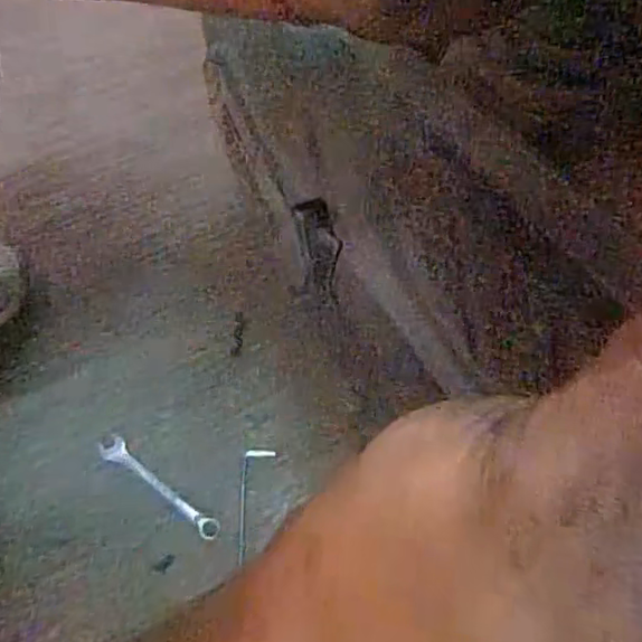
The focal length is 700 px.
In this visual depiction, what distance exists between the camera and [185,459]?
573mm

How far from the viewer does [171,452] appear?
0.57m

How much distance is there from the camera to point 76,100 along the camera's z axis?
2.189 ft

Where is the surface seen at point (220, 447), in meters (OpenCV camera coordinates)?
(-0.083, 0.102, 0.577)

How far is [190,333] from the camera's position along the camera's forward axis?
24.07 inches

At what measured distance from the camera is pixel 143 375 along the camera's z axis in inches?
23.56

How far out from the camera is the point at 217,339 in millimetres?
611

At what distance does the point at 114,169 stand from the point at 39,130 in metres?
0.08

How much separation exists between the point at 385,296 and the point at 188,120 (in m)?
0.26

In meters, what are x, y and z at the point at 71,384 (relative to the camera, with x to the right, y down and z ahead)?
(-0.210, 0.052, 0.587)

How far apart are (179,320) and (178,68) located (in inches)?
9.93

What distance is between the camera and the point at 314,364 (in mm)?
601

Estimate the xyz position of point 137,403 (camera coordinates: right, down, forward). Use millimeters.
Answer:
(-155, 67, 589)

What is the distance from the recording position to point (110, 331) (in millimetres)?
605

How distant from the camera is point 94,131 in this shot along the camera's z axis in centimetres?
66.4
